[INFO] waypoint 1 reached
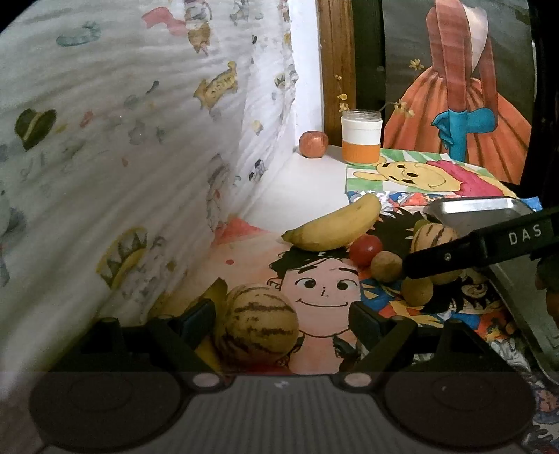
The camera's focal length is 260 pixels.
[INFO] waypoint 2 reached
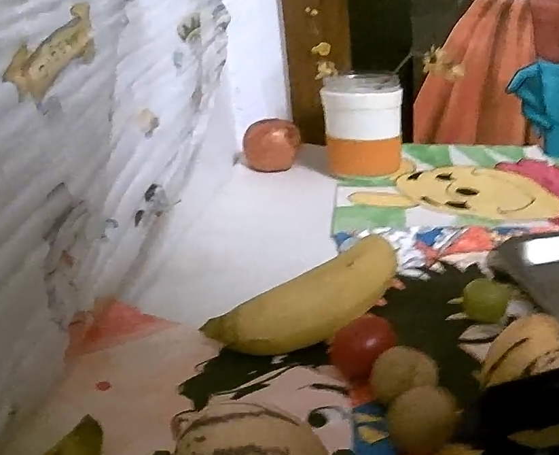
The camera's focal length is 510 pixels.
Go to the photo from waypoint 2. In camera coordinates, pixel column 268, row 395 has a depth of 0.221 metres.
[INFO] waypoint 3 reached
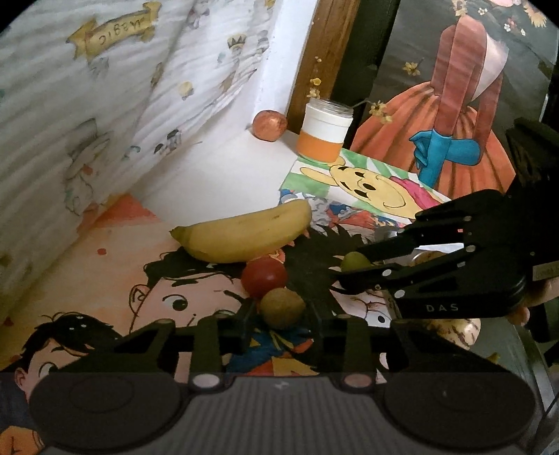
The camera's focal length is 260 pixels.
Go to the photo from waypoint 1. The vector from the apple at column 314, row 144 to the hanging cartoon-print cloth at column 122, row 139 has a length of 0.458 metres.
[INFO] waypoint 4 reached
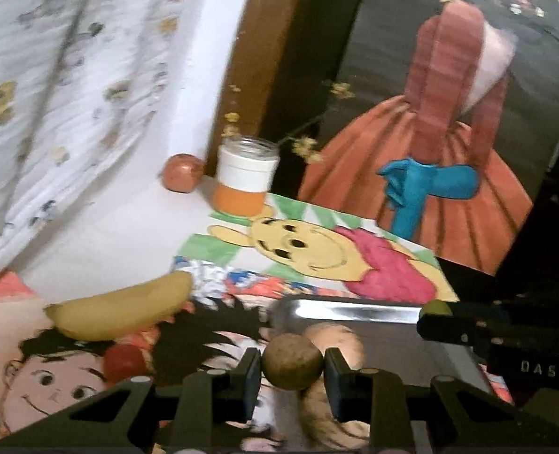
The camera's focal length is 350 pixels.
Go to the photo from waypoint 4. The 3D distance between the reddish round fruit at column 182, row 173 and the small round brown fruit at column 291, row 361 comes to 0.422 metres.
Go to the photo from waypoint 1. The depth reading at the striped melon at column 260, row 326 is 0.129 metres.
